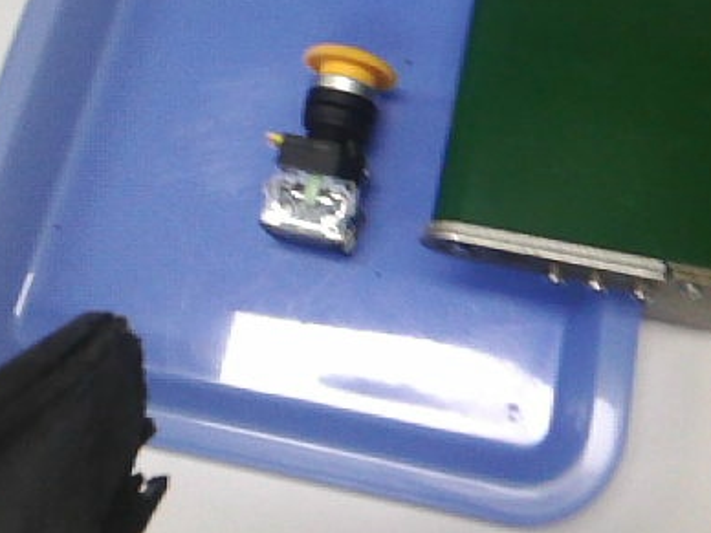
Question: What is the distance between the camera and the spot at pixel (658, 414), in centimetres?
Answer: 32.8 centimetres

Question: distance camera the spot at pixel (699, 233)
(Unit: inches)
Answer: 10.9 inches

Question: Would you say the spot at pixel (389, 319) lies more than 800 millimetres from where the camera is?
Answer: No

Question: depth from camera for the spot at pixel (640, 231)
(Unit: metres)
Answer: 0.279 metres

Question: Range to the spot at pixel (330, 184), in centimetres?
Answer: 33.0 centimetres

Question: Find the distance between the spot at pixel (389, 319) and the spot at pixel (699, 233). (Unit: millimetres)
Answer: 121 millimetres

